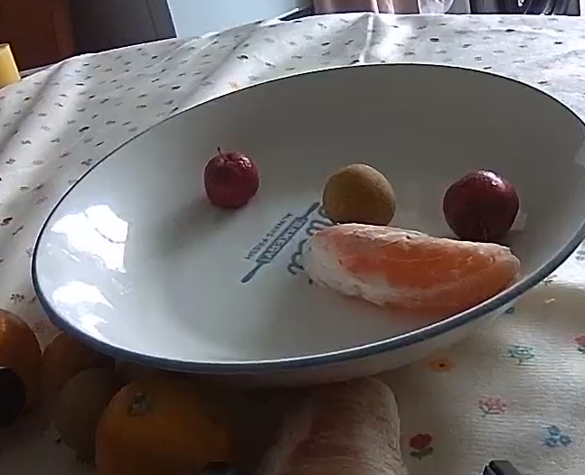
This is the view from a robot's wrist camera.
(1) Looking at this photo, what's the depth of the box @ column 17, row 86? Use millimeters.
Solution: I can't find the box in this picture.
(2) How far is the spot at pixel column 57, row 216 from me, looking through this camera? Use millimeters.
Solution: 258 millimeters
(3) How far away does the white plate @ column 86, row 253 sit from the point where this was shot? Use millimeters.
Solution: 251 millimeters
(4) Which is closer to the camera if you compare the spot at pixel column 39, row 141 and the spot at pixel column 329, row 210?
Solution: The spot at pixel column 329, row 210
